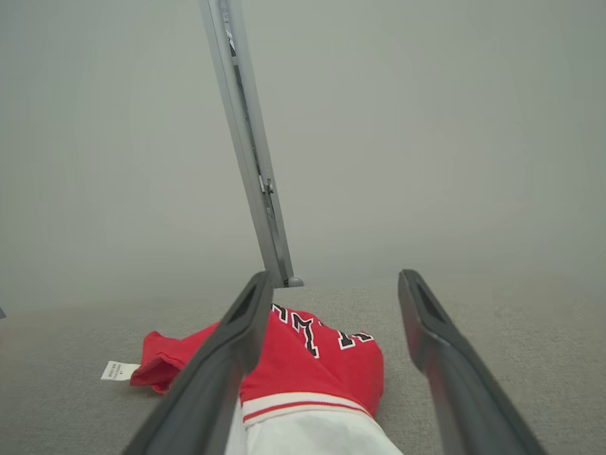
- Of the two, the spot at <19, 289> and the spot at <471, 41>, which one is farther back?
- the spot at <19, 289>
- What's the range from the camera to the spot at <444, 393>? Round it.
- 6 centimeters
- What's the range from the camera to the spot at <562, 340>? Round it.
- 29 centimeters
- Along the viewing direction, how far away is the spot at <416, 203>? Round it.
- 68 centimeters
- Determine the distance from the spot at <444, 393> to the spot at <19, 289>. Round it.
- 130 centimeters
